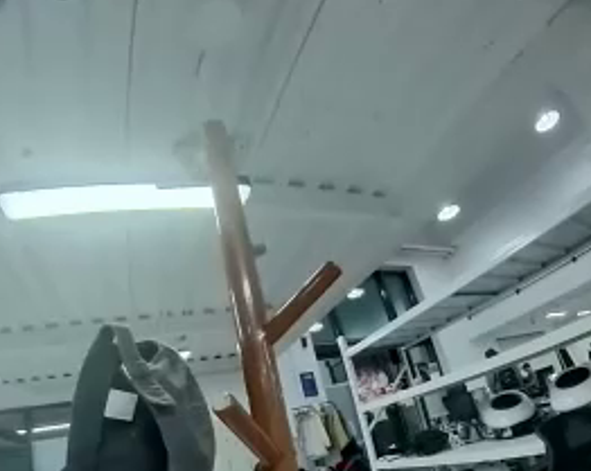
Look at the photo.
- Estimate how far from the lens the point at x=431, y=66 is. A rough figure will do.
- The distance from the camera to the point at x=431, y=66 is 1.86 meters.
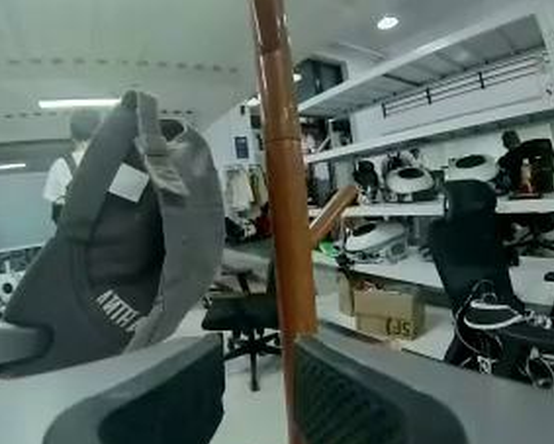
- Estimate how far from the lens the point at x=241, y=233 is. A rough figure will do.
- The distance from the camera to the point at x=241, y=233 is 5.70 meters.
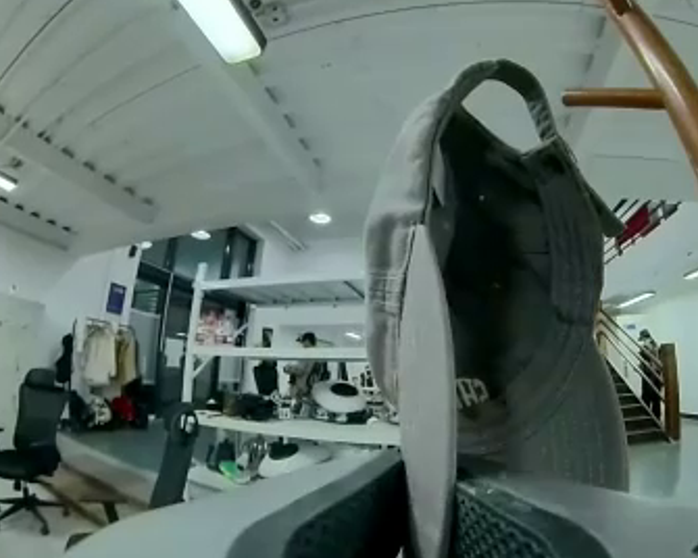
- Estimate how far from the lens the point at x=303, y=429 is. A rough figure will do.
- The distance from the camera to the point at x=303, y=429 is 1.64 meters.
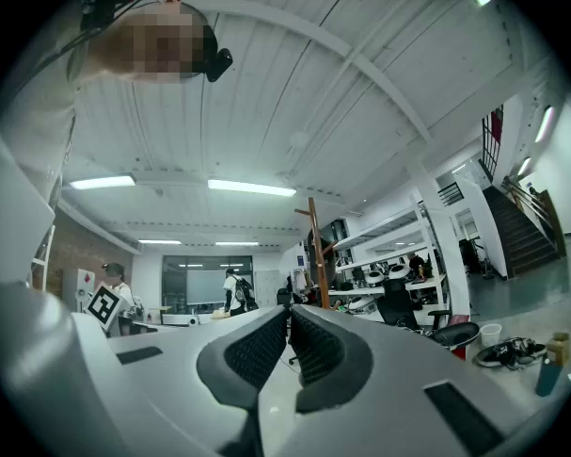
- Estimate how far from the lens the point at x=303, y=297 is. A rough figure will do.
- The distance from the camera to the point at x=303, y=297 is 5.48 meters.
